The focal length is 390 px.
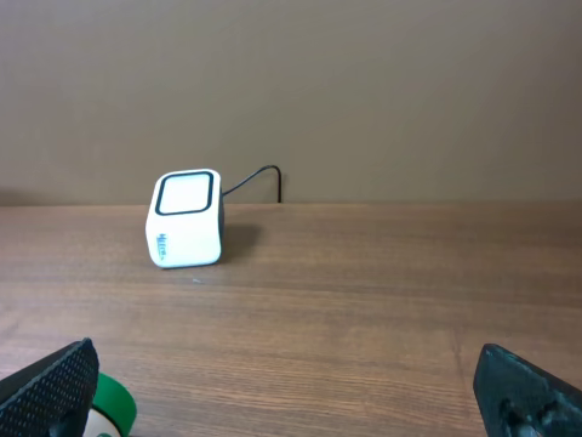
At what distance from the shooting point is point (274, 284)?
44.6 cm

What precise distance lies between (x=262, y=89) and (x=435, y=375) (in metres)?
0.435

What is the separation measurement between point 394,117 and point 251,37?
22.9 cm

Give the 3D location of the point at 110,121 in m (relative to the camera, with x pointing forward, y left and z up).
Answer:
(0.636, 0.294, 0.158)

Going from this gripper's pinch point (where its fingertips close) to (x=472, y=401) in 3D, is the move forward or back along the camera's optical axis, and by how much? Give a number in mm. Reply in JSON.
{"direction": "forward", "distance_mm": 198}

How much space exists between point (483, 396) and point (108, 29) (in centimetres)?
65.2

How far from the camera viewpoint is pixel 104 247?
559 mm

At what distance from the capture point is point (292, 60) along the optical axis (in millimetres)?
547

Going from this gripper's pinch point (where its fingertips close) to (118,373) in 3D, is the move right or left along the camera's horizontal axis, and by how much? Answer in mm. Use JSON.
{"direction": "left", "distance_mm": 150}

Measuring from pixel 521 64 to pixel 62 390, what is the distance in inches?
23.33

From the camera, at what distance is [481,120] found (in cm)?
54.4

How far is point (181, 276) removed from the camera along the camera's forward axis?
477 millimetres

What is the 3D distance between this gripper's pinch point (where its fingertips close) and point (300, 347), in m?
0.272

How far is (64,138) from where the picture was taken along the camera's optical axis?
66.6 cm

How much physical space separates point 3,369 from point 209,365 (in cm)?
19.4

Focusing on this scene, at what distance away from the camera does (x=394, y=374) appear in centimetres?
31.9

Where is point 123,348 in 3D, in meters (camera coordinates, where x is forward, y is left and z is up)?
(0.370, 0.159, -0.124)

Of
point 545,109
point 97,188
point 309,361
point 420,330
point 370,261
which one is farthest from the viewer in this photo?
point 97,188

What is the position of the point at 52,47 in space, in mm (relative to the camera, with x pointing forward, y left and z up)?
(594, 367, 262)

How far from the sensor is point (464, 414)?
11.13 inches

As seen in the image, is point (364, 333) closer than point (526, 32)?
Yes

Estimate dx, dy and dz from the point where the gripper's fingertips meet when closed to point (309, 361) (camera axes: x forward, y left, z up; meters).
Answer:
(0.244, -0.017, -0.088)

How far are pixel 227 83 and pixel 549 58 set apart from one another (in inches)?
16.86

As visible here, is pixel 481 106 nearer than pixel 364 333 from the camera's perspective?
No

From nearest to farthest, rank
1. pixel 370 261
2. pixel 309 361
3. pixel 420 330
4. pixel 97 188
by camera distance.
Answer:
pixel 309 361 < pixel 420 330 < pixel 370 261 < pixel 97 188

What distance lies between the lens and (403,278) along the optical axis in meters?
0.437
